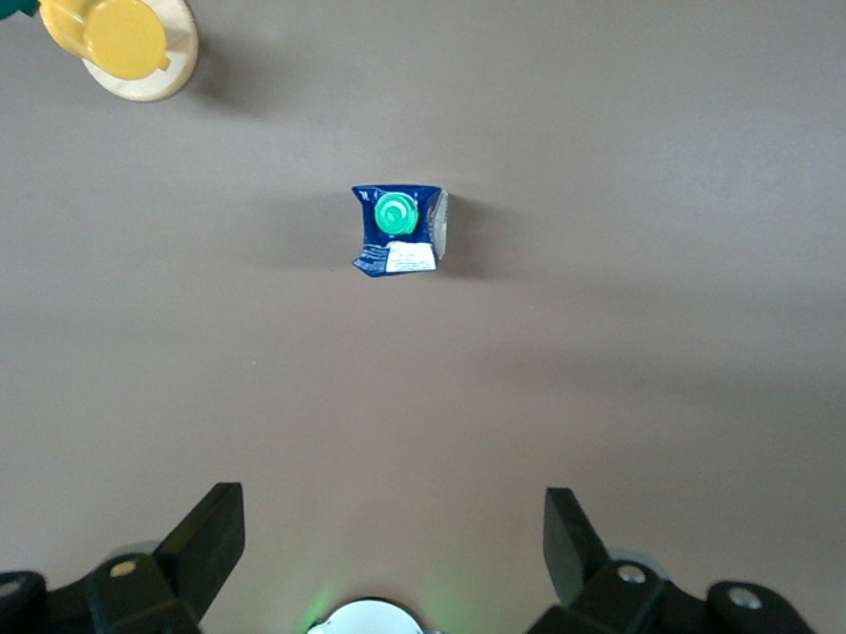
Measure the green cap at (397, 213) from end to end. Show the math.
Actual size ≈ 3.3 cm
Edges: (376, 213), (418, 213)
Size in pixels = 418 - 376 = 42 px
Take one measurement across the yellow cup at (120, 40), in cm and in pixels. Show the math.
Actual size ≈ 9.0 cm
Edges: (54, 40), (165, 40)
Size in pixels = 165 - 54 = 111 px
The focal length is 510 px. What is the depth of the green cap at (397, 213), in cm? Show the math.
Distance = focal length × actual size / size in pixels = 510 × 3.3 / 42 = 40.1 cm
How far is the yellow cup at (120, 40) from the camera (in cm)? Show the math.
Distance = focal length × actual size / size in pixels = 510 × 9.0 / 111 = 41.4 cm
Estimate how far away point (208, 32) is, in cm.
55.2
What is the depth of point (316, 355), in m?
0.632
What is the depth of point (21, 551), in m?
0.713
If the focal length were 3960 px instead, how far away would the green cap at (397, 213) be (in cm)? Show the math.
Distance = focal length × actual size / size in pixels = 3960 × 3.3 / 42 = 311.1 cm
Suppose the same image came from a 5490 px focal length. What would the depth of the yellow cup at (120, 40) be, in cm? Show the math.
Distance = focal length × actual size / size in pixels = 5490 × 9.0 / 111 = 445.1 cm
